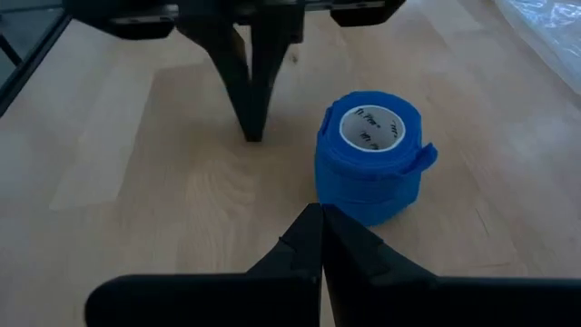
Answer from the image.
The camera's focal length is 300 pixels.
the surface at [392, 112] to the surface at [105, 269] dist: 7 inches.
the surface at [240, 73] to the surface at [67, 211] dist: 5 inches.
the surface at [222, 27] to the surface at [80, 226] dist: 6 inches.
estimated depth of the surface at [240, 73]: 7 inches.
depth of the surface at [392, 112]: 6 inches.
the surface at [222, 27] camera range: 6 inches.
